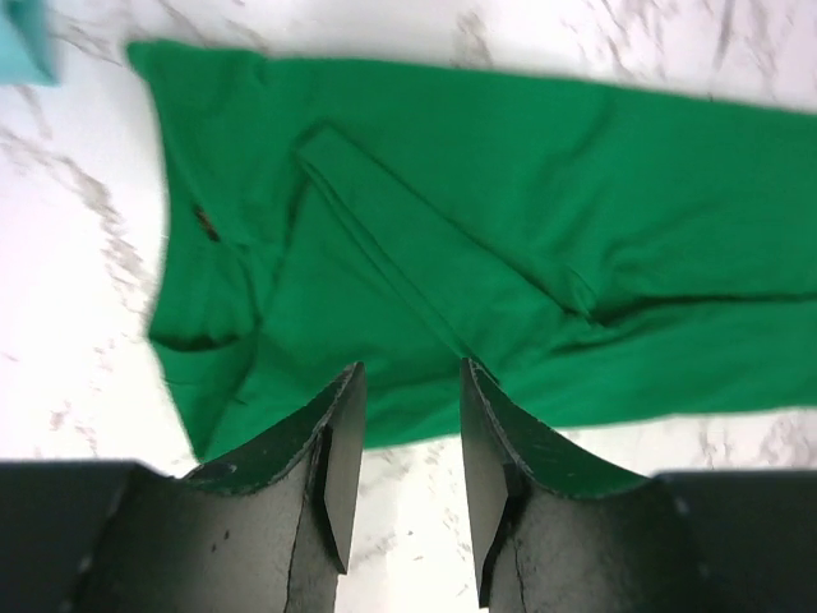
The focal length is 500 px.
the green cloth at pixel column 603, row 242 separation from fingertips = 19.4 centimeters
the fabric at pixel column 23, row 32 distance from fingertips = 20.5 centimeters
